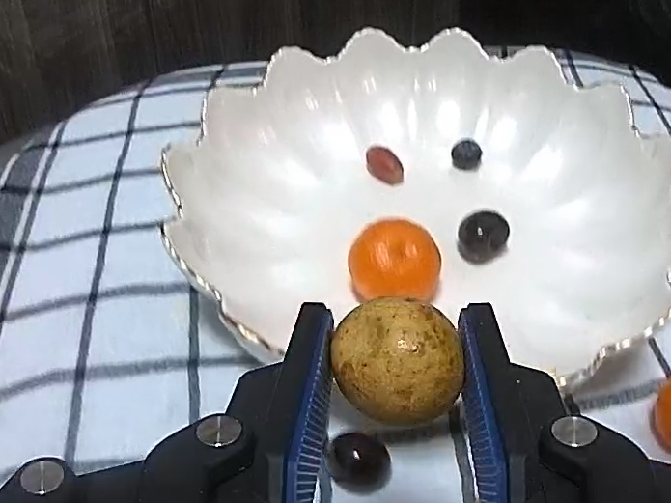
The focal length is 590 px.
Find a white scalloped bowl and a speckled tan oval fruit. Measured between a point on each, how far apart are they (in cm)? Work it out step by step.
White scalloped bowl: pixel (275, 194), depth: about 35.8 cm
Speckled tan oval fruit: pixel (399, 364), depth: about 10.5 cm
Difference in the image plane: about 7.6 cm
Depth difference = 35.8 - 10.5 = 25.3 cm
Straight-line distance = sqrt(difference in the image plane^2 + depth difference^2) = sqrt(7.6^2 + 25.3^2) = 26.4 cm
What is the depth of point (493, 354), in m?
0.103
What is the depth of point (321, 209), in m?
0.362
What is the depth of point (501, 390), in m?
0.092
